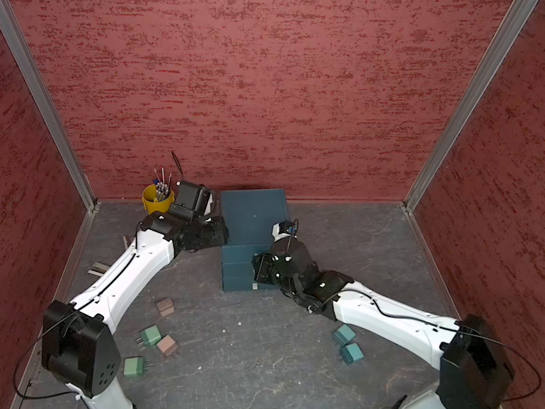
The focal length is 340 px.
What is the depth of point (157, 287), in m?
1.006
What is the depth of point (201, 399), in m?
0.812
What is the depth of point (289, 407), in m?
0.801
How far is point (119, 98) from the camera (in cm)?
95.8
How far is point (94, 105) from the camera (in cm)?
97.6
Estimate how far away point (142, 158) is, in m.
1.126
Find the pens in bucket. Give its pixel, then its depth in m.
(162, 187), 1.034 m
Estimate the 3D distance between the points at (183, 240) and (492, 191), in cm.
82.6
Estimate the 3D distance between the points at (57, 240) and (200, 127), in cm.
57.4
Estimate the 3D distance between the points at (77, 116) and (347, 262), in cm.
94.7
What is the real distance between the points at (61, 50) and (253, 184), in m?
0.684
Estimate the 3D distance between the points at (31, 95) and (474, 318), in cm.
111.9
